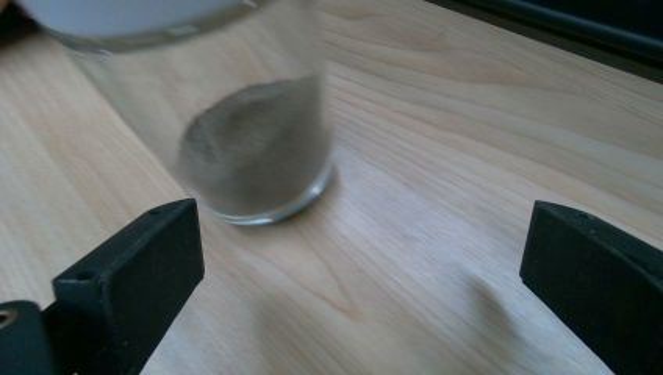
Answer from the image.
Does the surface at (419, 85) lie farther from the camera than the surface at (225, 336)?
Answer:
yes
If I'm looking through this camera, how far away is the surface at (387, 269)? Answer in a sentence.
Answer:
The distance from the camera to the surface at (387, 269) comes out to 0.112m.
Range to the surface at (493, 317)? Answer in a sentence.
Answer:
In this image, the depth of the surface at (493, 317) is roughly 0.102m.
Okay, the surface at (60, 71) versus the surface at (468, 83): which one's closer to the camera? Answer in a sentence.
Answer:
Comparing how far the surface at (60, 71) and the surface at (468, 83) are from the camera, the nearer is the surface at (468, 83).
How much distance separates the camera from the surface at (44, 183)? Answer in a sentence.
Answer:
Seen from the camera, the surface at (44, 183) lies at a depth of 0.145m.
